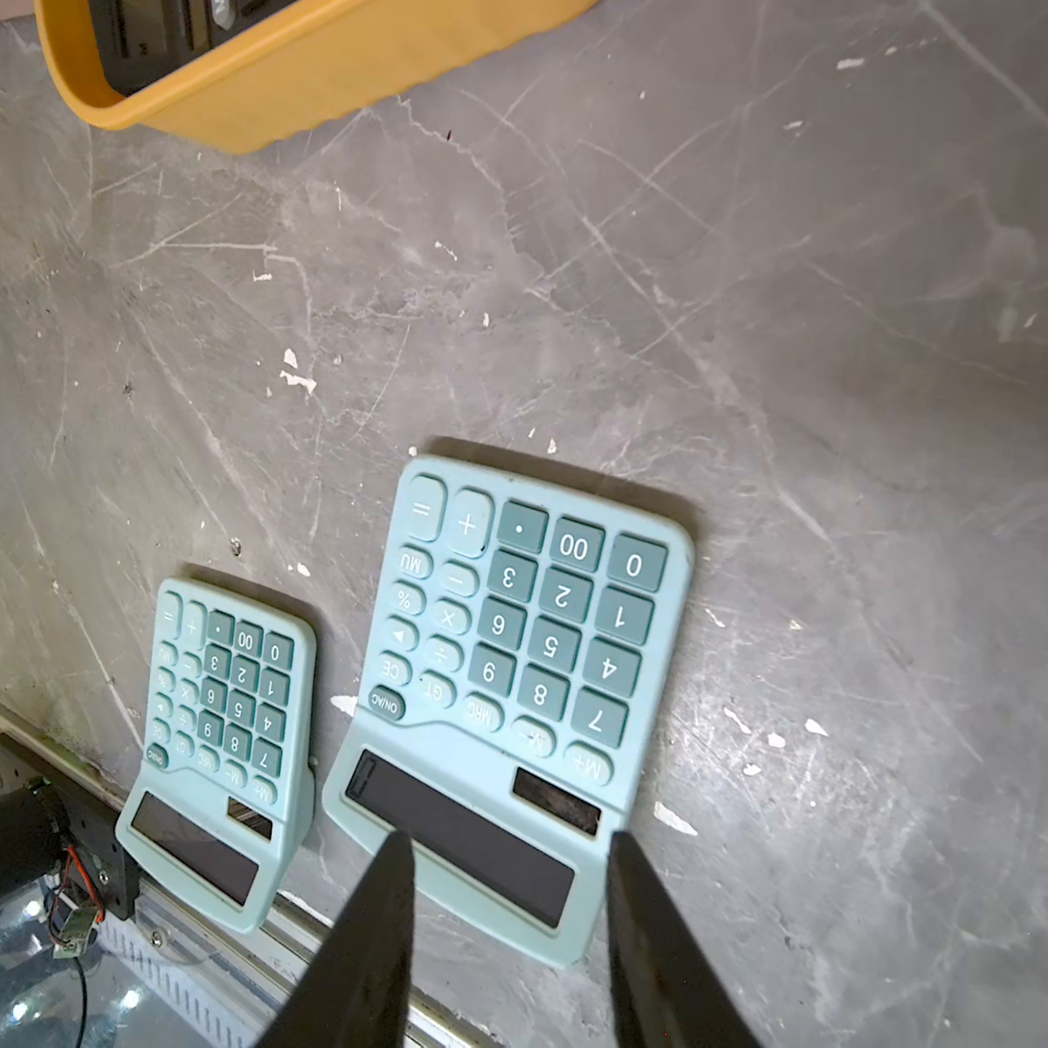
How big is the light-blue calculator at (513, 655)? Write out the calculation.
Real size ≈ 14.8 cm
Opposite edges: (450, 909), (556, 486)
Size in pixels = √((556 - 450)² + (909 - 486)²) = 436 px
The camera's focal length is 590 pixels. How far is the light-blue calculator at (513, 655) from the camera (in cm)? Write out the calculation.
Distance from the camera = focal length · real size / size in pixels = 590 · 14.8 / 436 = 20.0 cm
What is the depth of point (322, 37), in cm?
17.9
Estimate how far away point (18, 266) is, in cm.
39.5
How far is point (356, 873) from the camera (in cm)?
30.6
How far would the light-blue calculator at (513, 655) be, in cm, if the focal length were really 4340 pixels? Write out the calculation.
Distance from the camera = focal length · real size / size in pixels = 4340 · 14.8 / 436 = 147.3 cm
